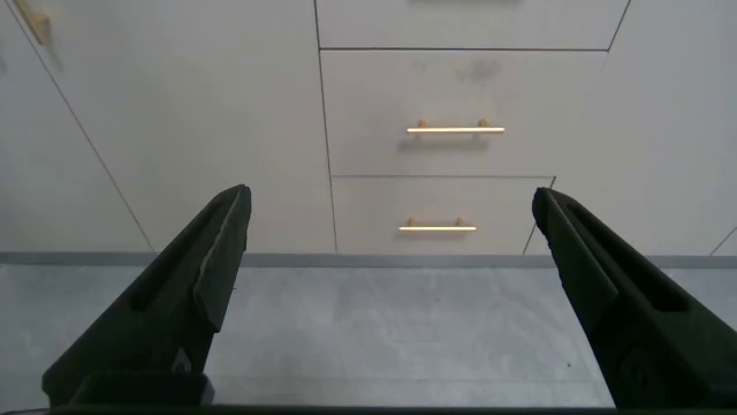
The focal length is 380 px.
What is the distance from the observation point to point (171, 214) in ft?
2.364

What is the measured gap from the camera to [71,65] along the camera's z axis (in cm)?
52.2

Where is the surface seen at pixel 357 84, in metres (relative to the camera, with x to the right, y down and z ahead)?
(-0.014, -0.176, 0.538)

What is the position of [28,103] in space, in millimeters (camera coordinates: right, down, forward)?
(-512, -158, 563)

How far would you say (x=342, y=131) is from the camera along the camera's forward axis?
591 mm

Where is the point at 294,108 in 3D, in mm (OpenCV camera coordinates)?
(-110, -149, 567)

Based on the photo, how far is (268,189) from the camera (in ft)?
2.211

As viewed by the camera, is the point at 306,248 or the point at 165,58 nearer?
the point at 165,58

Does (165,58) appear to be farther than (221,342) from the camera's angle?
No

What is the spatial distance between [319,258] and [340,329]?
17.2cm

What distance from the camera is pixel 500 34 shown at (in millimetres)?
488

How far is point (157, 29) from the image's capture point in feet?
1.605

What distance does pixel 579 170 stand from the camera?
2.071 feet

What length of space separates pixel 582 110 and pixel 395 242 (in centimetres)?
39.5

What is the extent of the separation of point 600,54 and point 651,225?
1.298 feet

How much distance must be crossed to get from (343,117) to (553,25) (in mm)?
306

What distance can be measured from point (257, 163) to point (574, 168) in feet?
1.750

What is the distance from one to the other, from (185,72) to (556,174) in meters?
0.604

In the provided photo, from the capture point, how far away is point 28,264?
0.901 m

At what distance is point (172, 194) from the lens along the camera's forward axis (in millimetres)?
684

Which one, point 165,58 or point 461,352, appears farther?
point 461,352
